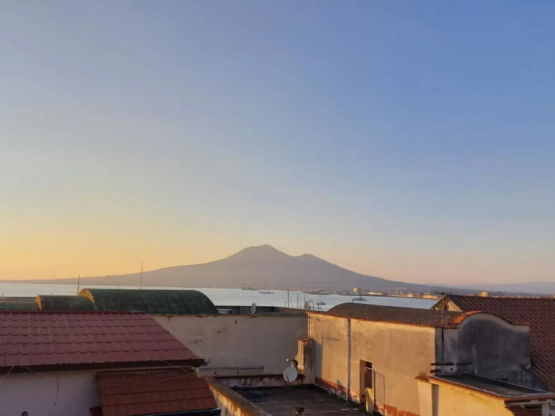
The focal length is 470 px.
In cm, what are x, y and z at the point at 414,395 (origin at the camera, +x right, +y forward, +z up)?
(429, 1460, -590)

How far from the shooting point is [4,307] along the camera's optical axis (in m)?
23.4

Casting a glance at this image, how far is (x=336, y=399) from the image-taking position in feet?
62.6

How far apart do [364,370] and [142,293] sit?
14731 millimetres

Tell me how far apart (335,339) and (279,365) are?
20.5 ft

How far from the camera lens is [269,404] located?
17.6 meters

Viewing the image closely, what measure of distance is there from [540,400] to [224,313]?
1728 centimetres

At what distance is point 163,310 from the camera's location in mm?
25190

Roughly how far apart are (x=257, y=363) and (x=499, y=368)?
1297 cm

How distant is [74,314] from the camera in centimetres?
1120

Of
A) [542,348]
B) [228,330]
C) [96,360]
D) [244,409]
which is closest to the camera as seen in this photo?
[96,360]

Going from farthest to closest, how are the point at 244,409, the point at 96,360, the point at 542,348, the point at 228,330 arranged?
the point at 228,330 → the point at 542,348 → the point at 244,409 → the point at 96,360

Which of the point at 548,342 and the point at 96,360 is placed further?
the point at 548,342

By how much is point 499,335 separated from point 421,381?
9.89 feet

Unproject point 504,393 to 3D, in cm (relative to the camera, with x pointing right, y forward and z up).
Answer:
(559, 1159, -459)

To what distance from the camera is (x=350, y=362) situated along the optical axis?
18.6m

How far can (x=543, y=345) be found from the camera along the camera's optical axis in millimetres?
18064

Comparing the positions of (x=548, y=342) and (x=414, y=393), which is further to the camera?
(x=548, y=342)

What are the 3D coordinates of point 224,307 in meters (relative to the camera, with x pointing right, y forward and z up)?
(-3.82, 32.79, -7.13)

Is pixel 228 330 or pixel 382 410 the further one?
pixel 228 330

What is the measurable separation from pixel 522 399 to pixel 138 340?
29.4 ft

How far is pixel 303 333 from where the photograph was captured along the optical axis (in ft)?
79.4

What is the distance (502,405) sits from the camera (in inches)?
435
